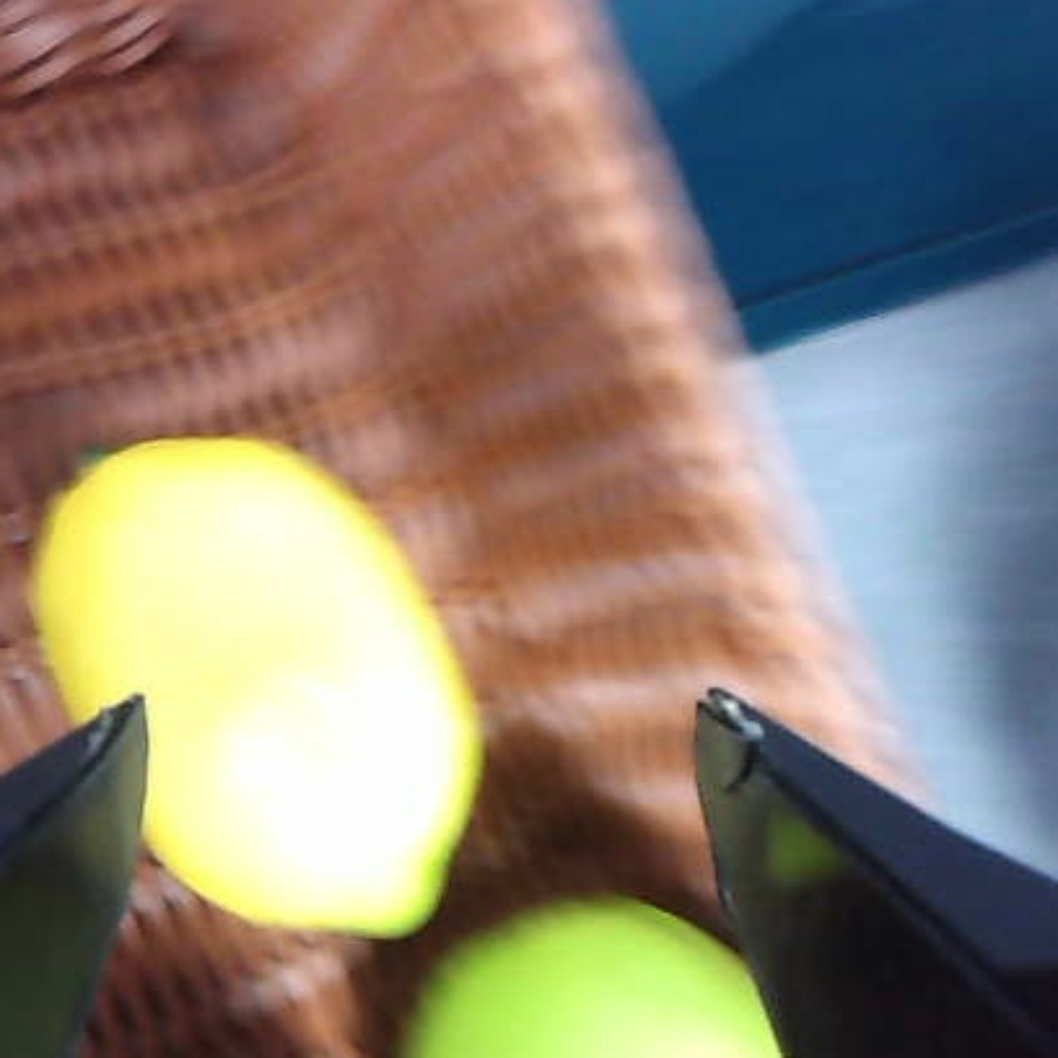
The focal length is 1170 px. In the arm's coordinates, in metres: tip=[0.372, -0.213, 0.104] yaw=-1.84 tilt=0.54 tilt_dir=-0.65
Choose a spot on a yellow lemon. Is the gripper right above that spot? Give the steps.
Yellow lemon: at (263, 685)
Spot straight below the gripper: (377, 718)
Error right in the image ~ -0.016 m
Error up in the image ~ 0.005 m
Image right, in the arm's axes = (cos(yaw), sin(yaw)) = (cos(-1.84), sin(-1.84)) = (-0.266, -0.964)
Image up, in the arm's axes = (-sin(yaw), cos(yaw)) = (0.964, -0.266)
Move = error right * image right + error up * image up = -0.016 * (-0.266, -0.964) + 0.005 * (0.964, -0.266) = (0.009, 0.014) m
New position = tip + move = (0.372, -0.213) + (0.009, 0.014) = (0.381, -0.199) m
Distance to move = sqrt(0.009**2 + 0.014**2) = 0.017 m
Lined up (within 0.02 m)? 0.017 < 0.02, so yes
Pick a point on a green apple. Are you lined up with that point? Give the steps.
Green apple: at (602, 1015)
Spot straight below the gripper: (377, 718)
Error right in the image ~ 0.032 m
Error up in the image ~ -0.040 m
Image right, in the arm's axes = (cos(yaw), sin(yaw)) = (cos(-1.84), sin(-1.84)) = (-0.266, -0.964)
Image up, in the arm's axes = (-sin(yaw), cos(yaw)) = (0.964, -0.266)
Move = error right * image right + error up * image up = 0.032 * (-0.266, -0.964) + (-0.040) * (0.964, -0.266) = (-0.047, -0.020) m
New position = tip + move = (0.372, -0.213) + (-0.047, -0.020) = (0.325, -0.233) m
Distance to move = sqrt((-0.047)**2 + (-0.020)**2) = 0.051 m
Lined up (within 0.02 m)? 0.051 >= 0.02, so no
